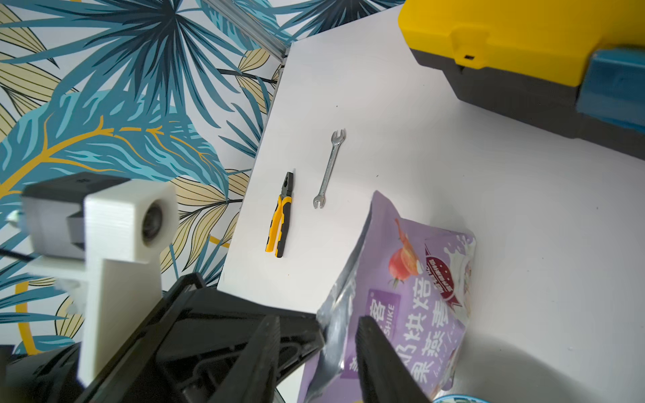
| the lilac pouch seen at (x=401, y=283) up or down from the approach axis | down |
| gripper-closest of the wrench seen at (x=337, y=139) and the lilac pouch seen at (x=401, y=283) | the lilac pouch |
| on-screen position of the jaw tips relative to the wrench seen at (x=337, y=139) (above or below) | below |
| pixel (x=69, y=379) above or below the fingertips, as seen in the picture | below |
